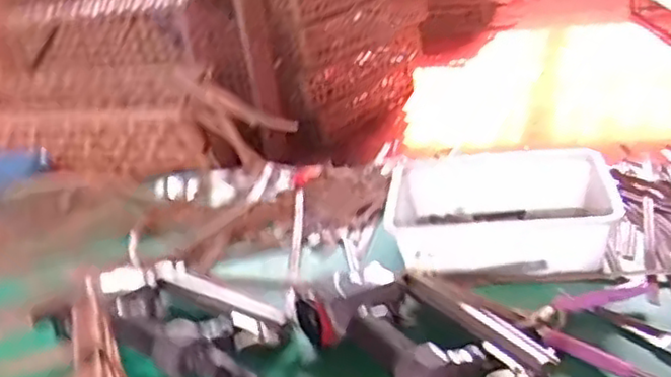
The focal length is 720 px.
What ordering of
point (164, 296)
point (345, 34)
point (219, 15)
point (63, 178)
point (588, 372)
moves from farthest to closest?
1. point (345, 34)
2. point (219, 15)
3. point (63, 178)
4. point (164, 296)
5. point (588, 372)

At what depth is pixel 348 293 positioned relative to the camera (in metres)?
0.764

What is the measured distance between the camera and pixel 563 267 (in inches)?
32.09

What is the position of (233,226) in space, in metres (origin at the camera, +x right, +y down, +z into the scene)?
(-0.151, 0.057, 1.071)

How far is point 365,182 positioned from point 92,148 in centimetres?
60.7

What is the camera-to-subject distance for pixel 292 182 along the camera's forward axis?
4.034ft

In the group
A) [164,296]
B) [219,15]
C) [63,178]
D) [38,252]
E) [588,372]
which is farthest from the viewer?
[219,15]

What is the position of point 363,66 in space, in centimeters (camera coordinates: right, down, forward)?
(11.4, -49.6, 293.0)

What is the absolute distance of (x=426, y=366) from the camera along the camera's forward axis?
63.7 centimetres

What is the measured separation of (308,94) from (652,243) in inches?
77.06

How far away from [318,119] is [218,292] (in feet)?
6.481

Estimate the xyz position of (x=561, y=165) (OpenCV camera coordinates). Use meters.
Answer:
(0.303, -0.031, 0.948)

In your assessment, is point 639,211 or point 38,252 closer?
point 639,211

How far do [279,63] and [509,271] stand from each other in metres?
1.835

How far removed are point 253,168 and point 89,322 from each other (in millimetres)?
748

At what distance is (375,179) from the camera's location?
1.183 meters

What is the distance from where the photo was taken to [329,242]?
1003mm

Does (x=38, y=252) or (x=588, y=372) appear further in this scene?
(x=38, y=252)

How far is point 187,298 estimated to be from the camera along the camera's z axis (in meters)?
0.878

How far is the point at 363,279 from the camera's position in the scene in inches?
31.12

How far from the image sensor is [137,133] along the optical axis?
4.589 ft

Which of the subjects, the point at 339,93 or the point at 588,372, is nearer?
the point at 588,372

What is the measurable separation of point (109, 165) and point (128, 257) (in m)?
0.481
